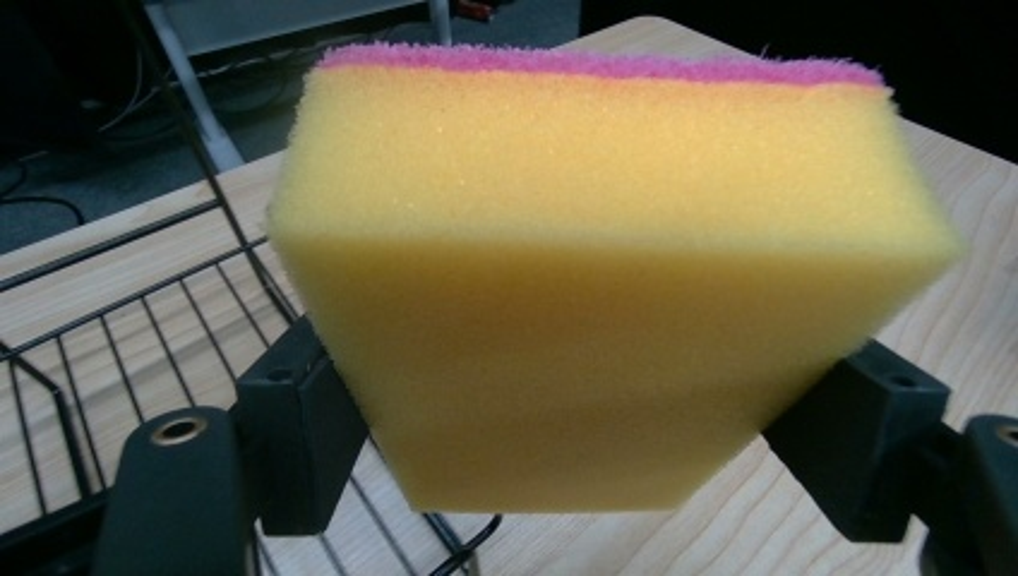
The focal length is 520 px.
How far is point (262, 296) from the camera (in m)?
0.290
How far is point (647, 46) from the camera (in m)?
0.498
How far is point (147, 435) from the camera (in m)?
0.061
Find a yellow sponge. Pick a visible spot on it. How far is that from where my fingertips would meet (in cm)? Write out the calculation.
Where the fingertips would meet: pixel (553, 323), depth ≈ 11.4 cm
Yellow sponge: pixel (601, 274), depth ≈ 4.9 cm
Forward = object depth - fingertip depth = 4.9 - 11.4 = -6.5 cm
Right of the fingertips ≈ -0.1 cm
Down from the fingertips ≈ -0.9 cm
Total distance = √(forward² + right² + down²) = √((-6.5)² + (-0.1)² + (-0.9)²) = 6.6 cm
